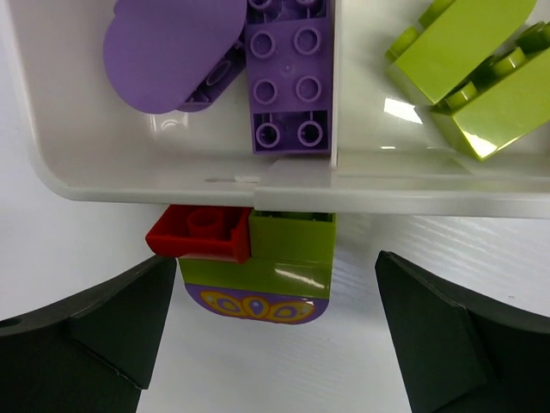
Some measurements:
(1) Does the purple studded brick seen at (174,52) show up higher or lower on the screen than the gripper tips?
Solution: The purple studded brick seen at (174,52) is higher in the picture.
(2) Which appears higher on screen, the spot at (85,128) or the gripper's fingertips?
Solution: In the image, the spot at (85,128) appears higher than the gripper's fingertips.
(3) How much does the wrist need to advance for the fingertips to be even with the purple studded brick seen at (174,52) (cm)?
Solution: 4.1 centimeters along the approach axis.
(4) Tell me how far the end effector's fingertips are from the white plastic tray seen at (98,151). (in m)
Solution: My estimate: 0.085 meters.
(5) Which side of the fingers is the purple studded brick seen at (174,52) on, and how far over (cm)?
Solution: That's 3.5 centimeters left.
